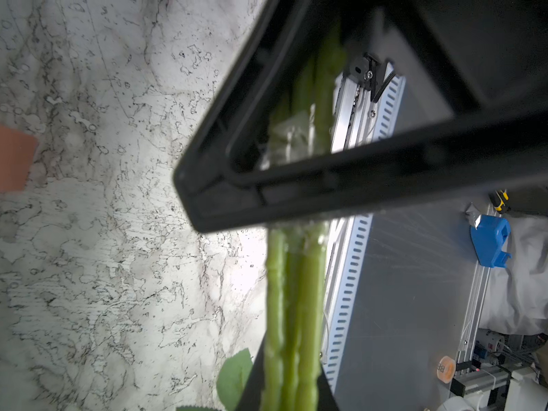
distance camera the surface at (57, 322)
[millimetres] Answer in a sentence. The camera is separated from the surface at (57, 322) by 208mm.
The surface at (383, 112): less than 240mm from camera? No
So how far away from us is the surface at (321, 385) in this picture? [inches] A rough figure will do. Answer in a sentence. Seen from the camera, the surface at (321, 385) lies at a depth of 3in.
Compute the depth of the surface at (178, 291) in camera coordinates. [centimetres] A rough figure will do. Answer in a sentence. The z-distance from the camera to the surface at (178, 291) is 25cm.
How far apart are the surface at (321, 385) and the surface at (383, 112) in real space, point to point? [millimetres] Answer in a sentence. The surface at (321, 385) and the surface at (383, 112) sit about 386mm from each other.
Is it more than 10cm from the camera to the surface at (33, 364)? Yes
